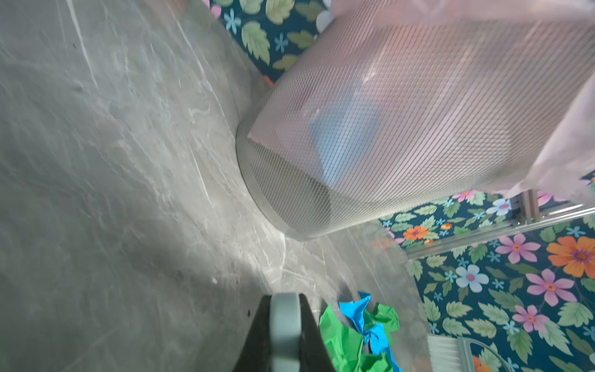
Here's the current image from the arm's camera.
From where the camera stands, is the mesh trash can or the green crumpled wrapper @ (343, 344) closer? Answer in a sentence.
The mesh trash can is closer.

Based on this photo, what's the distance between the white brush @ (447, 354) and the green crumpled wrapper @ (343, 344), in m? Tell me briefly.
Approximately 0.160 metres.

